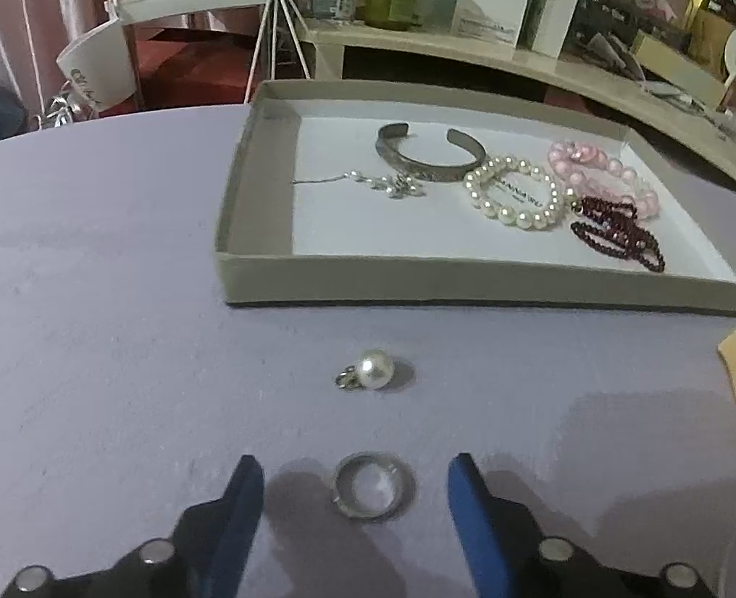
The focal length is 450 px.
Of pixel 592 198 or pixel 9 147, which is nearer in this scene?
pixel 592 198

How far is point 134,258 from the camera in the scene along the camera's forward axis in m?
0.186

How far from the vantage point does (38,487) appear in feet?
0.357

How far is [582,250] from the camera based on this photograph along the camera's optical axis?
0.219 m

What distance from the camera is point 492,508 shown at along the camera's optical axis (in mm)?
86

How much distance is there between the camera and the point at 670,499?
127 mm

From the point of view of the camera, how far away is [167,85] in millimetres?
526

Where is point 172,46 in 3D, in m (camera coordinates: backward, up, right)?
(-0.580, 0.414, -0.302)

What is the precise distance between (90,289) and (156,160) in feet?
0.375

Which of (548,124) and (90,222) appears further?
(548,124)

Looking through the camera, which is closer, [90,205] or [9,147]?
[90,205]

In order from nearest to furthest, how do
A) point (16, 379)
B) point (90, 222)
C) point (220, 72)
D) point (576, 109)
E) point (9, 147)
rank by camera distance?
point (16, 379)
point (90, 222)
point (9, 147)
point (220, 72)
point (576, 109)

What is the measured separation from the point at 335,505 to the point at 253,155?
19.0cm

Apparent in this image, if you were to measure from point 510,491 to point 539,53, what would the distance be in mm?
748

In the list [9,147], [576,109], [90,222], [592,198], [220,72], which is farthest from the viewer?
[576,109]

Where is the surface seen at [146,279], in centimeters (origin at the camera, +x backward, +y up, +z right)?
(-17.7, 1.1, -9.5)

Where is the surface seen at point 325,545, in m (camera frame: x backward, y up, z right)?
(-0.112, -0.069, -0.012)

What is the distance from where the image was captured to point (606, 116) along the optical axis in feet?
1.956

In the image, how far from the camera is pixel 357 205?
0.221m

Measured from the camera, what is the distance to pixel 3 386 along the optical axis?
0.433 ft

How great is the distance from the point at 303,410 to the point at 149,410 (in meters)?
0.054

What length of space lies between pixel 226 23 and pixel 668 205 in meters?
0.759

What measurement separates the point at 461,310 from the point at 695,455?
12.1cm
